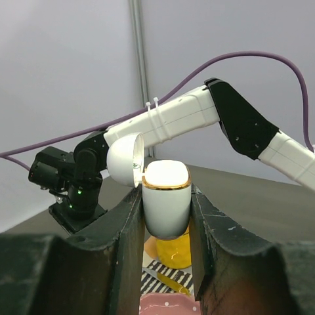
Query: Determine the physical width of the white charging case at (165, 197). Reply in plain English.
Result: The white charging case at (165, 197): about 2.3 centimetres.
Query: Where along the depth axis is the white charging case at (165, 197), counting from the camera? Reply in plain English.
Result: The depth is 11.7 centimetres.
